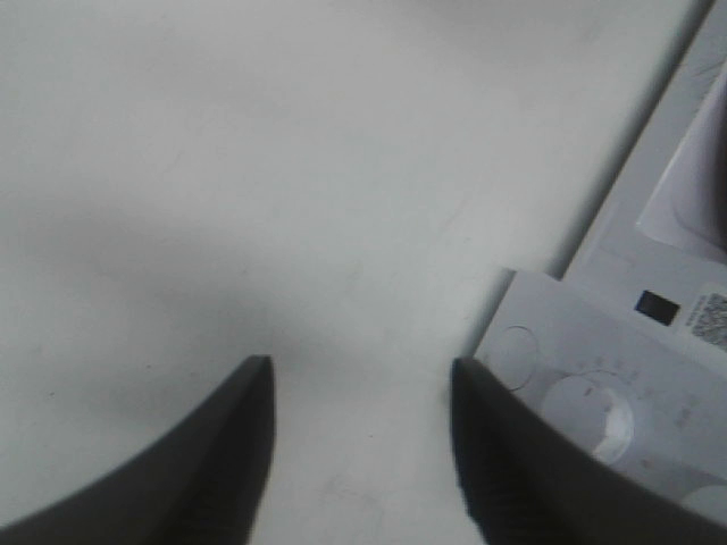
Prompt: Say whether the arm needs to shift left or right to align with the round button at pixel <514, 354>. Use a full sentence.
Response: To bring the tool in line with the round button at pixel <514, 354>, nudge it right.

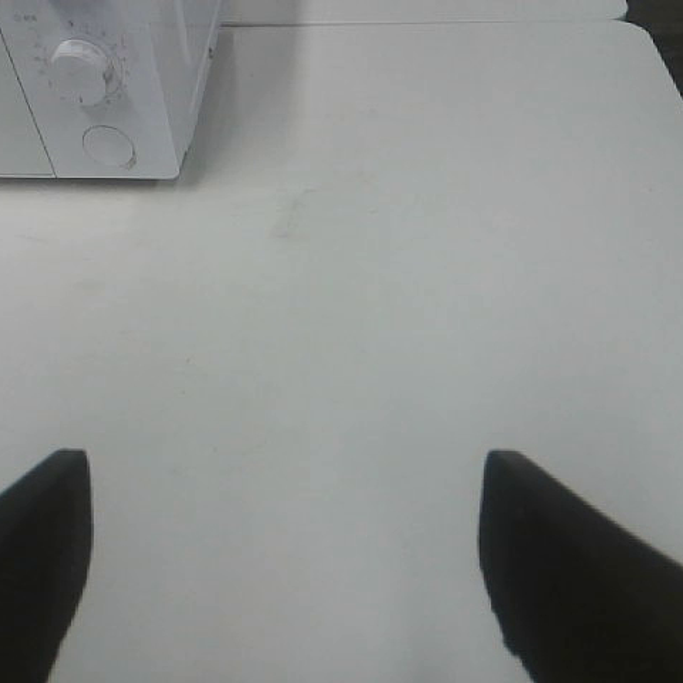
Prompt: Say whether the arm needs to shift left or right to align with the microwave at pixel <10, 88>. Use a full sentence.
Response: To bring the tool in line with the microwave at pixel <10, 88>, nudge it left.

